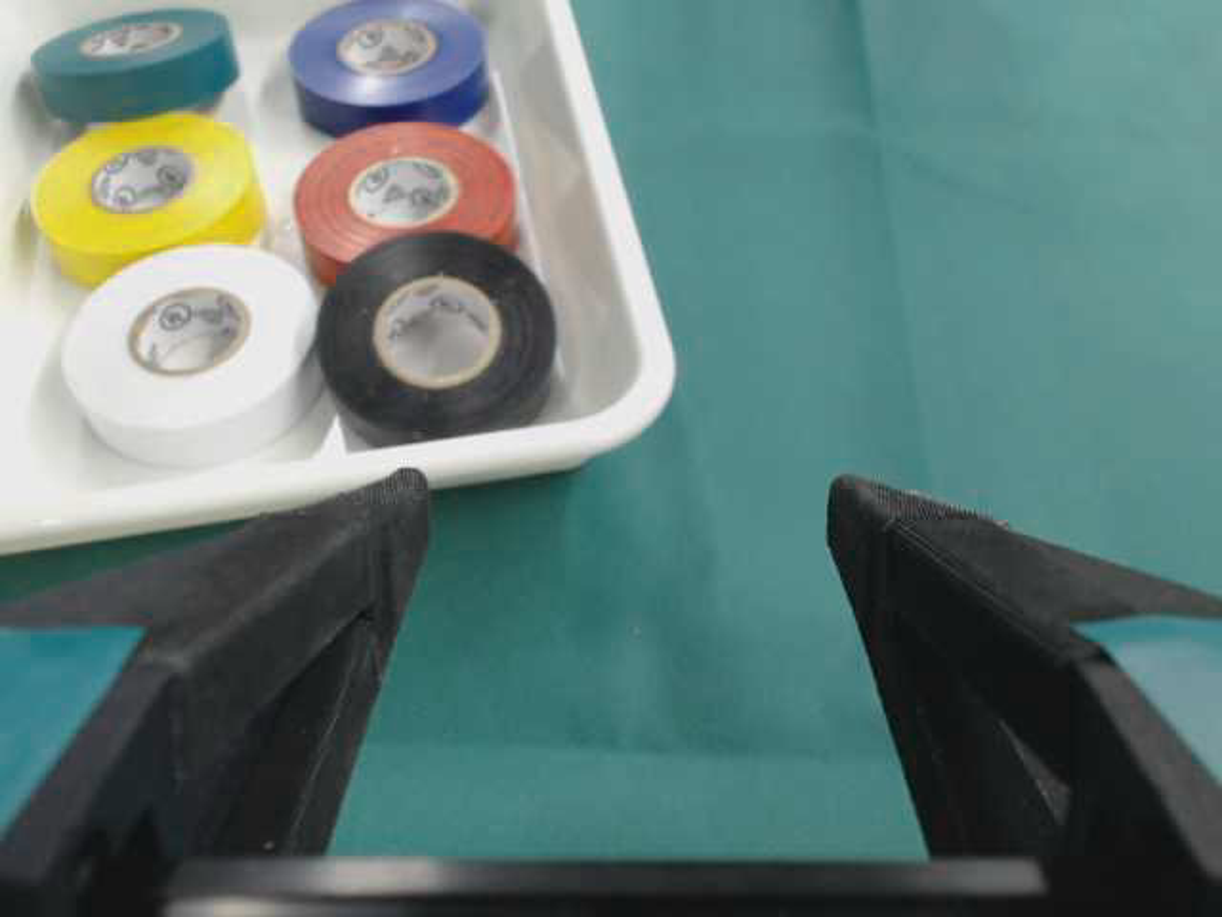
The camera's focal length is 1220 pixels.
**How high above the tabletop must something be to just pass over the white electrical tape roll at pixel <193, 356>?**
roughly 22 millimetres

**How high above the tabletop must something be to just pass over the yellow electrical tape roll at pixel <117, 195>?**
roughly 23 millimetres

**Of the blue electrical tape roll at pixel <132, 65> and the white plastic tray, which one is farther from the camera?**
the blue electrical tape roll

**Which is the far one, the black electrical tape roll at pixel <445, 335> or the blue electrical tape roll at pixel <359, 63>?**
the blue electrical tape roll

